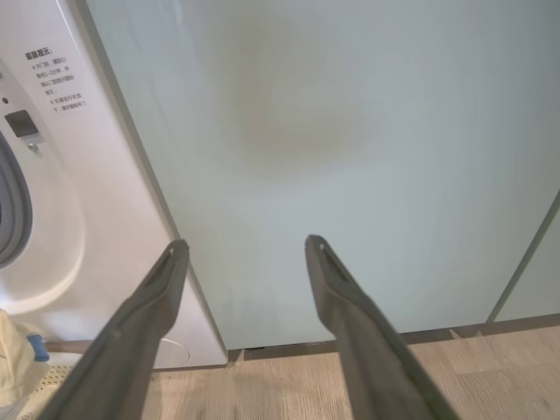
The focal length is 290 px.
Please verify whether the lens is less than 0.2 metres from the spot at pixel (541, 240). Nope
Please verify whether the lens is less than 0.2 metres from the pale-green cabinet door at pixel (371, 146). Nope
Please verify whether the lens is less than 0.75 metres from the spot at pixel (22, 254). Yep
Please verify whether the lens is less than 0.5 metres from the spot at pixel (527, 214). Yep
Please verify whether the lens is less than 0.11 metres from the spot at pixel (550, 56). Nope
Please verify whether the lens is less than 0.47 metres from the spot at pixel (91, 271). Yep
